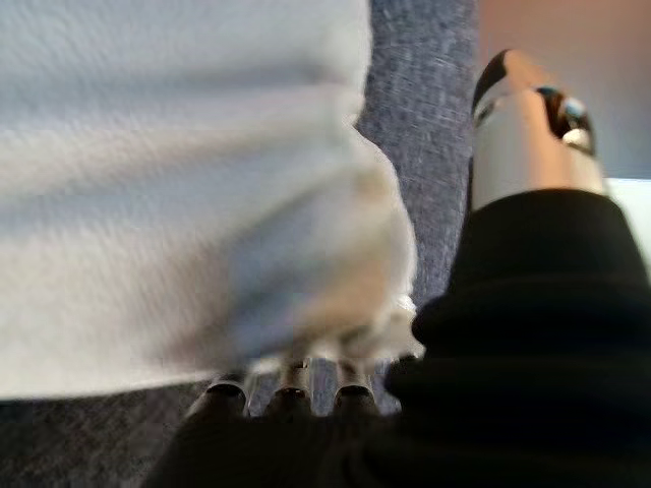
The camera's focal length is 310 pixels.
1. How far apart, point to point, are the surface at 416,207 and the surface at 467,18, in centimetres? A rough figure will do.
15
